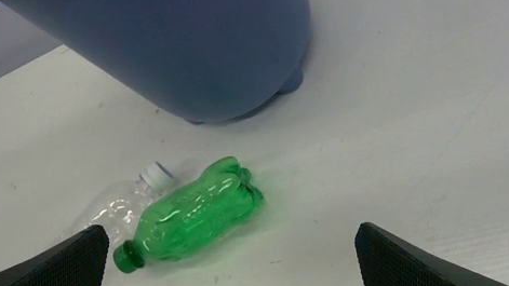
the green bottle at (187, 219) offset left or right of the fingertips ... Left 4.3 cm
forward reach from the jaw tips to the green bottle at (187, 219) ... 13.8 cm
